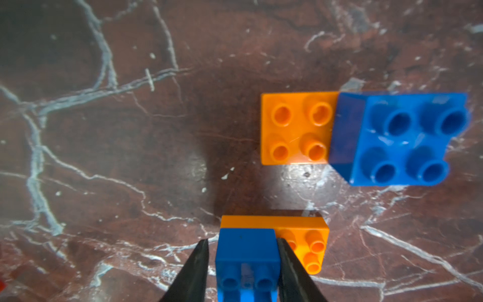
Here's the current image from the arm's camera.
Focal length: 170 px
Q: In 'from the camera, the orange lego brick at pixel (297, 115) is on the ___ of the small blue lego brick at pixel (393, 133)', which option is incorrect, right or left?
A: right
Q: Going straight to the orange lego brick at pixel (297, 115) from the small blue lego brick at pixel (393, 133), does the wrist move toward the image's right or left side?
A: left
